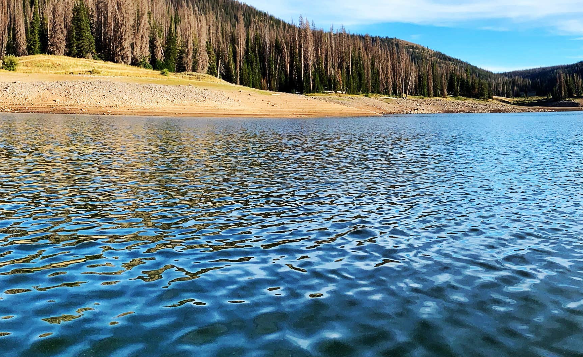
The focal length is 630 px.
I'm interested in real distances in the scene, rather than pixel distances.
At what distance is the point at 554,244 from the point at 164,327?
9.04m

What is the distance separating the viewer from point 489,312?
991 cm

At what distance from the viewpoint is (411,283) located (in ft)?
37.6

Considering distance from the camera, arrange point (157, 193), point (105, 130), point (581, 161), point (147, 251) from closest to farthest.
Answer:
point (147, 251)
point (157, 193)
point (581, 161)
point (105, 130)

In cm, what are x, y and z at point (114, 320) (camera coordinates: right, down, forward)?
(-262, 207, 954)

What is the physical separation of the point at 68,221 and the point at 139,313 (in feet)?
24.4

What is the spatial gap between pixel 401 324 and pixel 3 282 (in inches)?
271

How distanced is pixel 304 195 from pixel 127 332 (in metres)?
12.5

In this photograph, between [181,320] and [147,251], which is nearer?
[181,320]

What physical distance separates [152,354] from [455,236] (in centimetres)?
884

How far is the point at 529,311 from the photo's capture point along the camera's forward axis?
9.92 m

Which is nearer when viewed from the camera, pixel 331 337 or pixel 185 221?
pixel 331 337

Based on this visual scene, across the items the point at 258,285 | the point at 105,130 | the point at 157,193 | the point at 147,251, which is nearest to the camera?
the point at 258,285

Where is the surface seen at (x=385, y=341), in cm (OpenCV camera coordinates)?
(127, 217, 886)

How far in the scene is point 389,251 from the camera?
13707 millimetres

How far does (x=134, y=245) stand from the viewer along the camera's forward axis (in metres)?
14.2

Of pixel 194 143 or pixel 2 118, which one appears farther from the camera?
pixel 2 118

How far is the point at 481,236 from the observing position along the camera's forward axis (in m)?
15.0

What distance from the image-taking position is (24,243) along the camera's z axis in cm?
1393

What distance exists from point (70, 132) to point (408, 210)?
35.4 m

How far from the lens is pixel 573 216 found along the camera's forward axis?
17255 mm

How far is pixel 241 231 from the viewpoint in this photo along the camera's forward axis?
15783 mm

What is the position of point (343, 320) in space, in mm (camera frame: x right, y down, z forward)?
(757, 2073, 9648)
